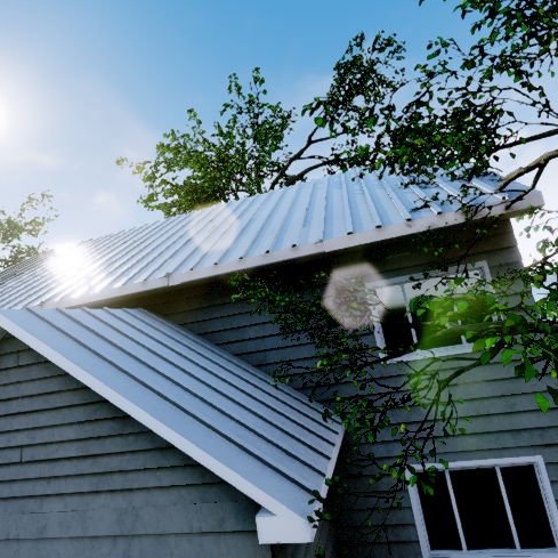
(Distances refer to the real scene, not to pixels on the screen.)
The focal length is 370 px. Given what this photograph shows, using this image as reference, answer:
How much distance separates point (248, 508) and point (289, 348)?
3254 millimetres

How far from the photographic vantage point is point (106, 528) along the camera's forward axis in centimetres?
411

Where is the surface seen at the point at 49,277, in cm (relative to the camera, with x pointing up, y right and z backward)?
(5, -610, -965)

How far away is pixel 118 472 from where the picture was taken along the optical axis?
4163 mm

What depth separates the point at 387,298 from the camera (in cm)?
647

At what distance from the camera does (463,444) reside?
5956 millimetres

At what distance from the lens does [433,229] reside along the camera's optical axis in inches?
225

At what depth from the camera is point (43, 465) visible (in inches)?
174

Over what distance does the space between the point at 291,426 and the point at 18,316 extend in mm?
3781

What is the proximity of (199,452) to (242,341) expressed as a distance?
347cm

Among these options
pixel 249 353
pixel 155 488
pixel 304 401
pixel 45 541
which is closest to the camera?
pixel 155 488

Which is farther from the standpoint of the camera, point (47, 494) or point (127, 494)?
point (47, 494)

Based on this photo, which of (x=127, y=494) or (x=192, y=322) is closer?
(x=127, y=494)

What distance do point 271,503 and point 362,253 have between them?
432 centimetres

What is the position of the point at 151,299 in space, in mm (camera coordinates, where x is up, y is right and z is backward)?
(-408, -2670, -7628)

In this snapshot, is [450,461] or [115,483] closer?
[115,483]

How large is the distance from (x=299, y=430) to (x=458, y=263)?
3507mm

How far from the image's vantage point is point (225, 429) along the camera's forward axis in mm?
4100

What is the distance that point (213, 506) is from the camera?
3.83 meters

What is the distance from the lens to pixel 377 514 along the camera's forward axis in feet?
20.4

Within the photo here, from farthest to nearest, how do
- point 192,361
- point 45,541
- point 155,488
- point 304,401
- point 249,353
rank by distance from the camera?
point 249,353, point 304,401, point 192,361, point 45,541, point 155,488

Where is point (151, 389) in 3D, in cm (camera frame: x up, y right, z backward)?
(-126, -147, -427)

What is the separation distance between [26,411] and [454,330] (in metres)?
5.07
